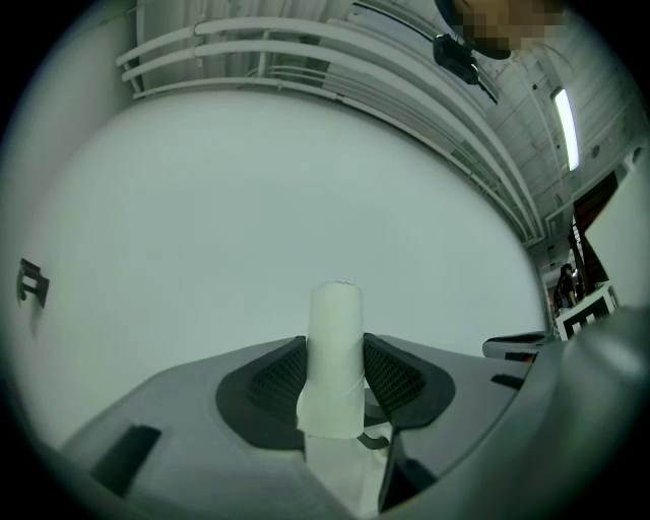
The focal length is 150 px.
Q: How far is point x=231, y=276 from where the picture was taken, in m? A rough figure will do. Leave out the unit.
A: 0.25
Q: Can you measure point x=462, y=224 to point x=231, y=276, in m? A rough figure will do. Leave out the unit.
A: 1.00
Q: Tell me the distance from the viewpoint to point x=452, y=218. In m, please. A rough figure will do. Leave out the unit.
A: 0.62
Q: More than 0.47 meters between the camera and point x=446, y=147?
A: Yes
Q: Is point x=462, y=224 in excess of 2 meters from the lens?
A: No
